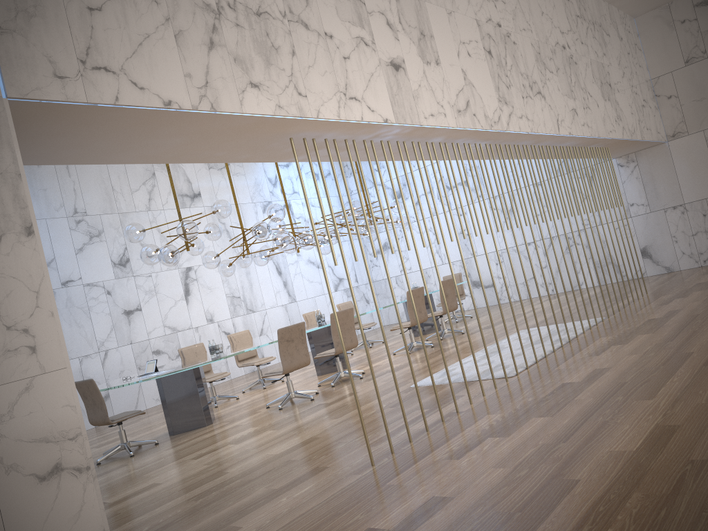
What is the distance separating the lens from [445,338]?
10.7 m

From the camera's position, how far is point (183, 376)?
7.89m

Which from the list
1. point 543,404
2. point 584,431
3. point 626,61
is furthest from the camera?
point 626,61

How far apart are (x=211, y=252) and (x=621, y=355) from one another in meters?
6.00

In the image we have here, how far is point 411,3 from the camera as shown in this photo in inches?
222

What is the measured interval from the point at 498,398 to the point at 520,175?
9.35 meters

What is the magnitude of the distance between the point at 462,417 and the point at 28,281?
3.57 m

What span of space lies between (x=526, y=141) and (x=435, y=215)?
25.8 ft

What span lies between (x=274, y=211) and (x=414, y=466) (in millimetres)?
5609

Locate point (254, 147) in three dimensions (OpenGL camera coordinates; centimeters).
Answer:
(-76, 90, -469)

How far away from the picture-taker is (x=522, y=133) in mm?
6966

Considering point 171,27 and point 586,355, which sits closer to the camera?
point 171,27

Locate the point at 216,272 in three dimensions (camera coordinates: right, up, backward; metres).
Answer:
(-2.96, -0.14, -13.22)

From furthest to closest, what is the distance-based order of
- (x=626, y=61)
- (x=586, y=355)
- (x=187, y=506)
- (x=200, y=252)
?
(x=626, y=61) → (x=200, y=252) → (x=586, y=355) → (x=187, y=506)

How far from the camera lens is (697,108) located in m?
11.5

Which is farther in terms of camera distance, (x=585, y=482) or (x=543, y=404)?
(x=543, y=404)

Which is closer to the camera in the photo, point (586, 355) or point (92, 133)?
point (92, 133)

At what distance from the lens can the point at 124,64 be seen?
3256 mm

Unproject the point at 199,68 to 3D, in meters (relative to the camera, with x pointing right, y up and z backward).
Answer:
(-0.91, 1.16, -3.63)

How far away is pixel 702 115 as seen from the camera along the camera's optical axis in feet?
37.6

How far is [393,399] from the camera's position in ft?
21.5

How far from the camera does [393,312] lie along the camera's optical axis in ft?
54.9

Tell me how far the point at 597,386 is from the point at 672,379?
0.56 m
